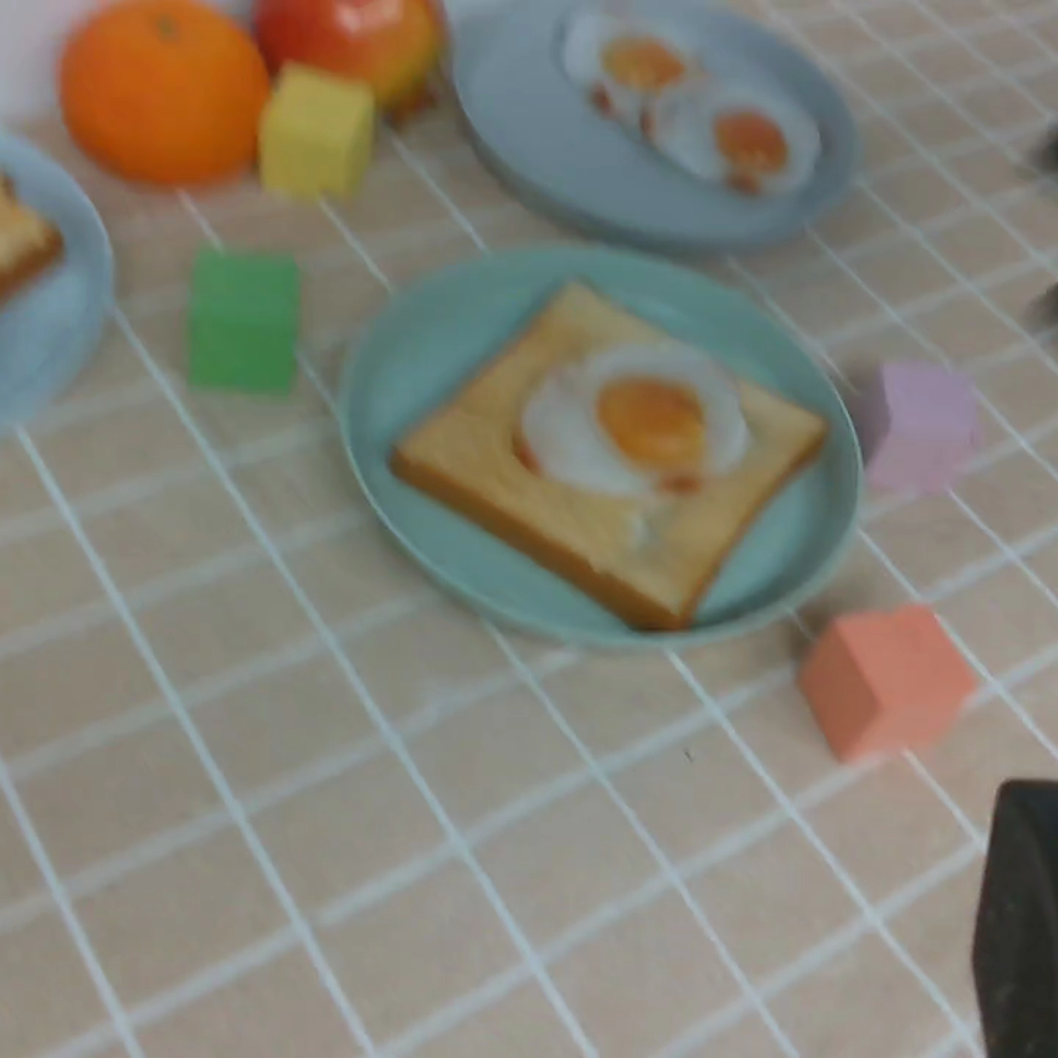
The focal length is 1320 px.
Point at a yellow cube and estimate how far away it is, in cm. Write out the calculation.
Location: (315, 132)
Edges: (299, 198), (332, 74)
Size in the image = sqrt((332 - 299)^2 + (198 - 74)^2) = 128 px
Physical size: about 4.9 cm
Depth = focal length * physical size / size in the image = 1320 * 4.9 / 128 = 50.5 cm
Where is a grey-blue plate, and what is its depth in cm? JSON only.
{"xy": [532, 140], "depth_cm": 58.7}
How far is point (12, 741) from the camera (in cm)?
36.8
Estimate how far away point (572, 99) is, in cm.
61.2
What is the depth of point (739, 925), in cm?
37.9
